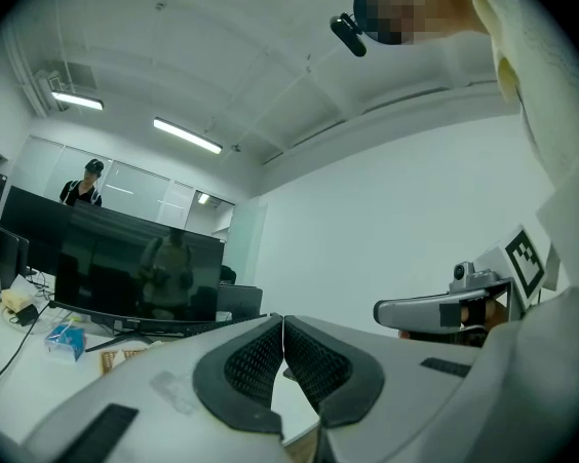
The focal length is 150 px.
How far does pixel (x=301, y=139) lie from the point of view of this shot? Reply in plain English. Seen from the camera, pixel (x=301, y=139) lies at a depth of 274.5 cm.
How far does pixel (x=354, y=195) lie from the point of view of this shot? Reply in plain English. Seen from the camera, pixel (x=354, y=195) lies at a depth of 158.2 cm.
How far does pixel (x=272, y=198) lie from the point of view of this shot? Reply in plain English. Seen from the camera, pixel (x=272, y=198) lies at a depth of 265.8 cm.
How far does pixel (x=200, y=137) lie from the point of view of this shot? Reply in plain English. Seen from the camera, pixel (x=200, y=137) lies at a depth of 203.6 cm.
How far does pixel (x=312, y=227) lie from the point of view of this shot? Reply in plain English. Seen from the camera, pixel (x=312, y=227) lies at a depth of 183.5 cm.
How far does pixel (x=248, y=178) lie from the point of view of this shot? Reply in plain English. Seen from the camera, pixel (x=248, y=178) lies at a depth of 342.4 cm.
